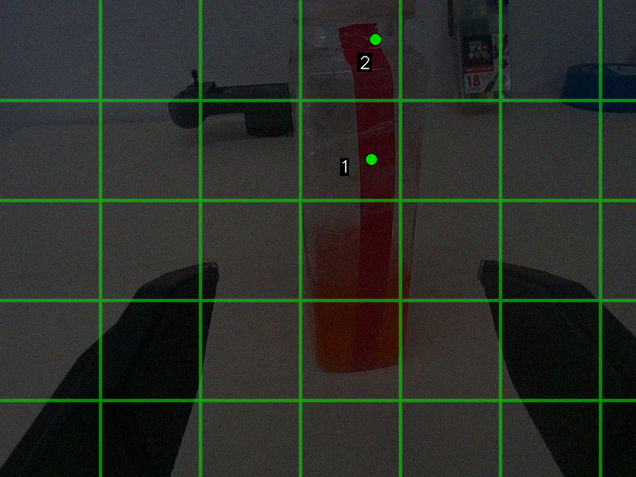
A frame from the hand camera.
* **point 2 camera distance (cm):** 12.0
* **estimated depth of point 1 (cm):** 13.0
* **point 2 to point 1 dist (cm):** 3.7
